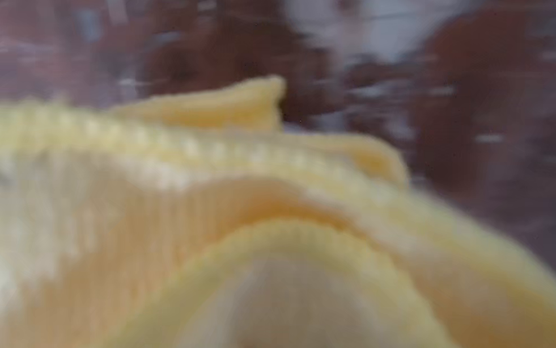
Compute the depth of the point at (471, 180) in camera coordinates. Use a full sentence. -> Seen from the camera, the point at (471, 180) lies at a depth of 10.3 cm.
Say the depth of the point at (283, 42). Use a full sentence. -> As far as I can tell, the point at (283, 42) is 9.7 cm from the camera.
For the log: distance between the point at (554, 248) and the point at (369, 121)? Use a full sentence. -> As the crow flies, the point at (554, 248) to the point at (369, 121) is 5.2 cm.
